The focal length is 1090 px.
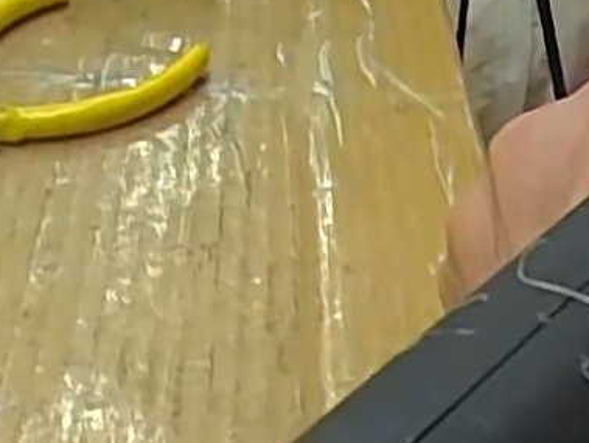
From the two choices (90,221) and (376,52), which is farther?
(376,52)

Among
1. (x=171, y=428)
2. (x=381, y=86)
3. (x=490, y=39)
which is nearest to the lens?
(x=171, y=428)

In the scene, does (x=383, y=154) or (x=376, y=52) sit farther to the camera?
(x=376, y=52)

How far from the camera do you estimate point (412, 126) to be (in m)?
0.307

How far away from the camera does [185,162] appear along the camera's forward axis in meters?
0.286

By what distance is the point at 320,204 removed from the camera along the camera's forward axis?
27.9 centimetres

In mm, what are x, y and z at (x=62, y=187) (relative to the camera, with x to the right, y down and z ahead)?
(-59, -9, 277)

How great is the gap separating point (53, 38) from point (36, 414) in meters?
0.144

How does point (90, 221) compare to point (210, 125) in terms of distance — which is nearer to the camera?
point (90, 221)

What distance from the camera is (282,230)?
10.61 inches

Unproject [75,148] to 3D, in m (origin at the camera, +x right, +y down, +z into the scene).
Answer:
(-0.058, -0.019, 0.287)

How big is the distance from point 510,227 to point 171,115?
139 mm

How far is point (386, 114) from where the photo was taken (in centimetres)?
31.0

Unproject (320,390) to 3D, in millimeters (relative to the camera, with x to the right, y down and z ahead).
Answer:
(6, 36, 233)

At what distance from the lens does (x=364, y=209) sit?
27.9 centimetres

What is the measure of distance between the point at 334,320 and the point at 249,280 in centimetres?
2.3

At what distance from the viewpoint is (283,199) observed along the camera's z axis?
27.8 cm

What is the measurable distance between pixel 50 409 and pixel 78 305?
0.100 feet

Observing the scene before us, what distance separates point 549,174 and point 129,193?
0.127m

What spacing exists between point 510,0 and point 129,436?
0.606 meters

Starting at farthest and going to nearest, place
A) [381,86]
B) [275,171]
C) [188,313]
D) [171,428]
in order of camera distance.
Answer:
[381,86]
[275,171]
[188,313]
[171,428]

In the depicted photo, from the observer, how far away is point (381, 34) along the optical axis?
343 mm

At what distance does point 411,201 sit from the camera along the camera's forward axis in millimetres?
282
